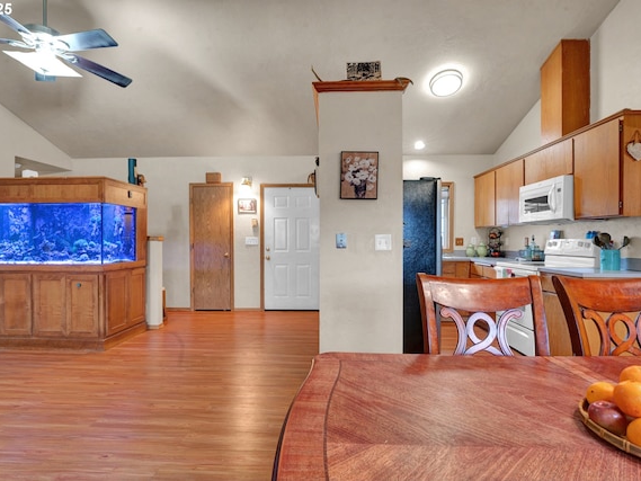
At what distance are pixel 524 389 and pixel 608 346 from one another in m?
0.59

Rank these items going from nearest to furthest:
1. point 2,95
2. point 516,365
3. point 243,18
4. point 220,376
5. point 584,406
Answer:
1. point 584,406
2. point 516,365
3. point 220,376
4. point 243,18
5. point 2,95

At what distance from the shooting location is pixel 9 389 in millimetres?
2714

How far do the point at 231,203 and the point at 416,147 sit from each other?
114 inches

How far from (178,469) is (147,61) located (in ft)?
13.1

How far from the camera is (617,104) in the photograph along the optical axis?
316 centimetres

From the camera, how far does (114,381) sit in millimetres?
2855

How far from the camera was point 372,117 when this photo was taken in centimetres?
247

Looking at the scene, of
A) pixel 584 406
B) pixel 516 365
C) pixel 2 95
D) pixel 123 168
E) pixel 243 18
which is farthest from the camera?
pixel 123 168

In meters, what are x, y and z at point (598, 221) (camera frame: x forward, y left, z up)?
(3.35, -2.62, 0.18)

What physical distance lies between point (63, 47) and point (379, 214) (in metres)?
2.74

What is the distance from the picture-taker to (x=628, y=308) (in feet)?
4.08

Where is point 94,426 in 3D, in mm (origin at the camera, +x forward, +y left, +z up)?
(2181, 1382, -1134)

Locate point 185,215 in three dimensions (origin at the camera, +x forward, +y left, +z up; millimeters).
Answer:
(5574, 2110, 389)

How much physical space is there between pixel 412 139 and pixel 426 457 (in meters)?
4.90

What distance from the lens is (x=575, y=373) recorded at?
37.3 inches

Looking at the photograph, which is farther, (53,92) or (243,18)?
(53,92)

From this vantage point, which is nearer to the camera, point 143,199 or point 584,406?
point 584,406

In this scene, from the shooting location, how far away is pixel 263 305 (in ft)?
18.1

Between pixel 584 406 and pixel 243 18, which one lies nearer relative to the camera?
pixel 584 406

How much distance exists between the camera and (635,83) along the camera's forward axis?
2.97 m

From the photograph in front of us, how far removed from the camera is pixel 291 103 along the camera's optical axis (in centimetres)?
445

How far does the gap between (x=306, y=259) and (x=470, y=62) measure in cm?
331
